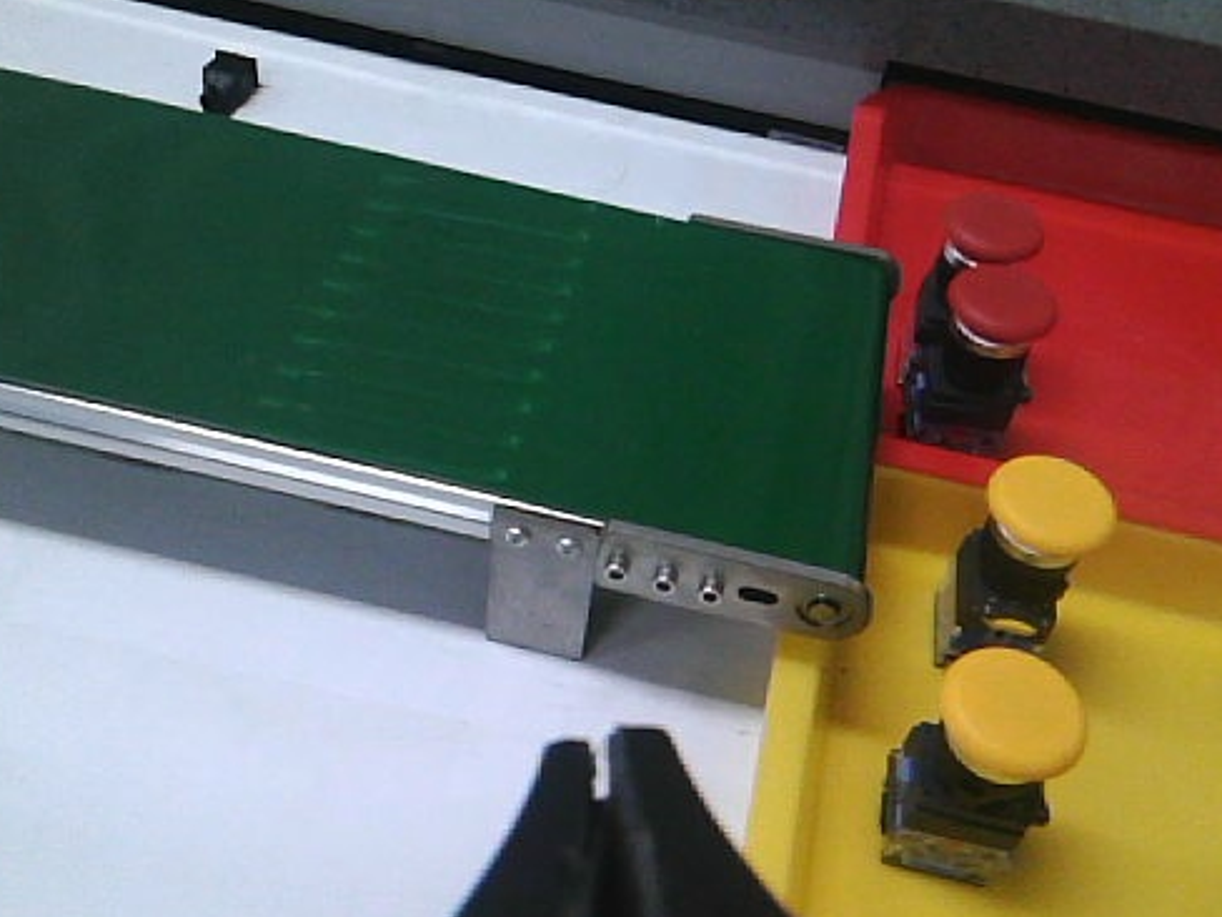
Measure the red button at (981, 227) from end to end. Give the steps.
Physical size ~ 3.4 cm
Edge pixels: (947, 227), (1040, 227)
Size in the image = 1040 - 947 = 93 px
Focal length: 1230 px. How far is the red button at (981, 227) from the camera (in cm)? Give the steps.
Distance = focal length * physical size / size in the image = 1230 * 3.4 / 93 = 45.0 cm
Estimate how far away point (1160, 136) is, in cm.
57.8
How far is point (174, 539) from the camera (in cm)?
42.7
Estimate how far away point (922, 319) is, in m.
0.481
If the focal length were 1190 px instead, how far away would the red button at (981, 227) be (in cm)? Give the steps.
Distance = focal length * physical size / size in the image = 1190 * 3.4 / 93 = 43.5 cm
